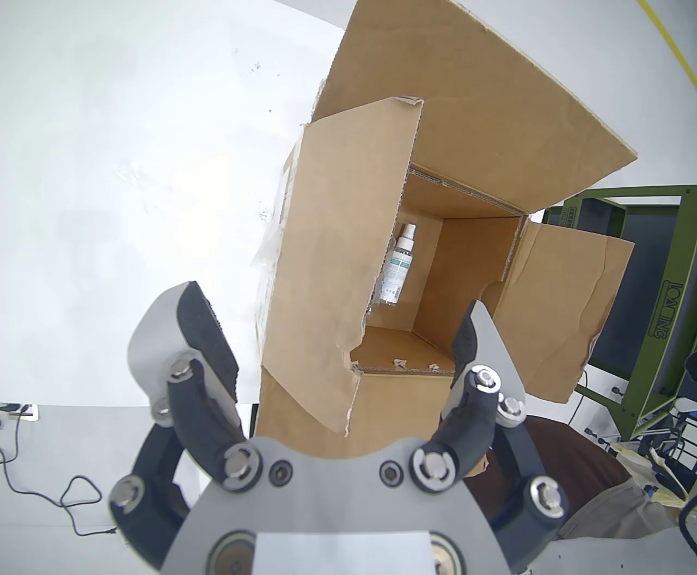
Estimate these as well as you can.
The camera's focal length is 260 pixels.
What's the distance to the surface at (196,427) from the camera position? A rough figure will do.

7 cm

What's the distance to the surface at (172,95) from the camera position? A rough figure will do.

31 cm

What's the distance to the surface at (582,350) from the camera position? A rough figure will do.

33 cm

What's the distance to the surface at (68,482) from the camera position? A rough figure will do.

89 cm

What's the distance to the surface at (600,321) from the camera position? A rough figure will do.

32 cm

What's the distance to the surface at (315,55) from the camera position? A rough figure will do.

35 cm

